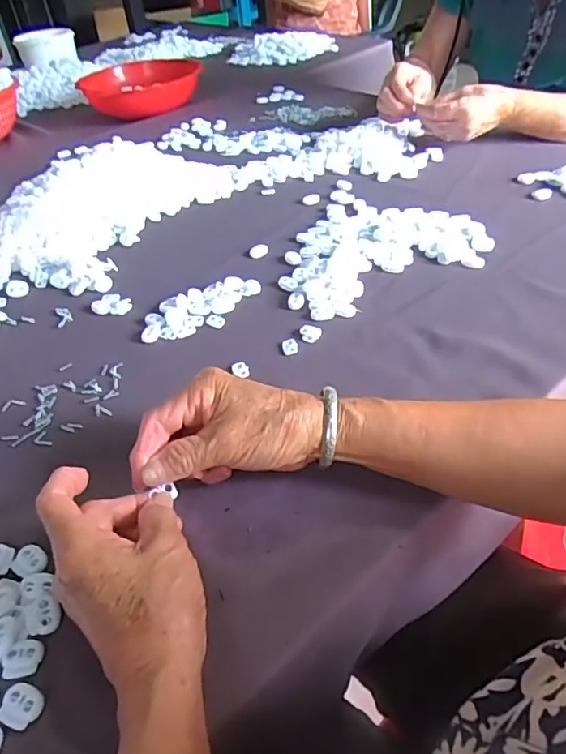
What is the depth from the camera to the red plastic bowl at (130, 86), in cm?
108.9
